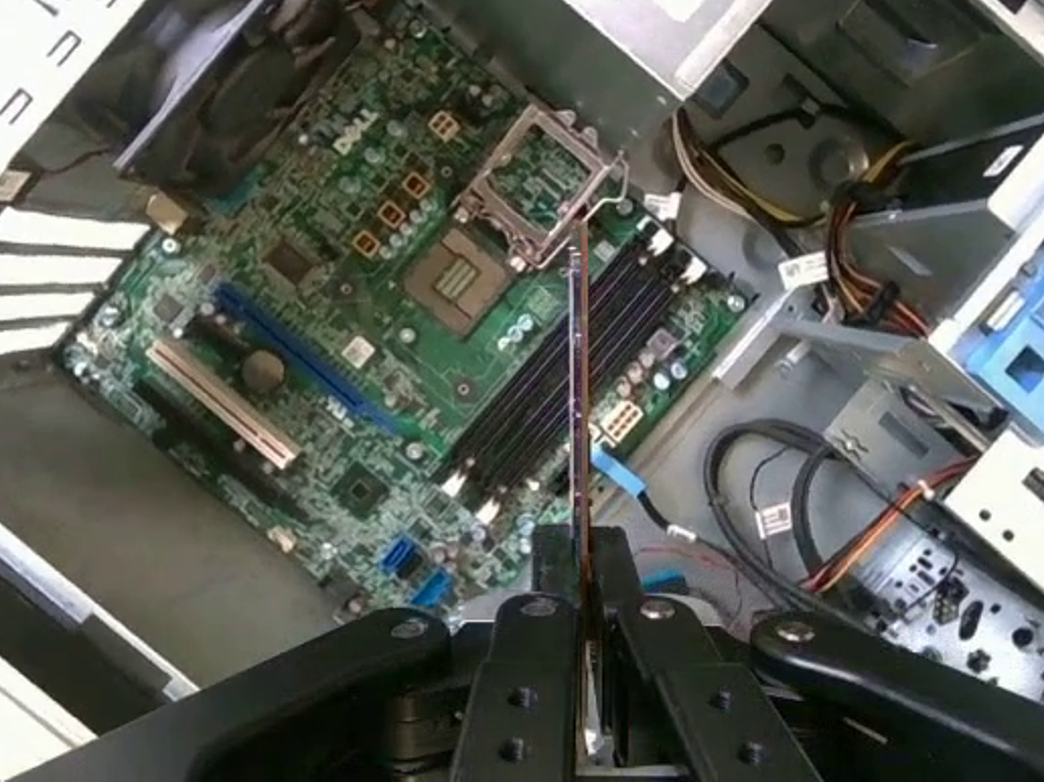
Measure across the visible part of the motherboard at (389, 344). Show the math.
Physical size ≈ 24.6 cm
Edges: (239, 512), (581, 132)
Size in pixels = √((581 - 239)² + (512 - 132)²) = 511 px
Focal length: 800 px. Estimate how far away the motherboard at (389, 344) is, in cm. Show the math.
Distance = focal length × physical size / size in pixels = 800 × 24.6 / 511 = 38.5 cm
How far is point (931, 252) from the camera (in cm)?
30.9
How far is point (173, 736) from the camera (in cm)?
8.3
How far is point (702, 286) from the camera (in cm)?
39.0
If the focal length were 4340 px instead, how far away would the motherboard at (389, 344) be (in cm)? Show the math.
Distance = focal length × physical size / size in pixels = 4340 × 24.6 / 511 = 208.9 cm
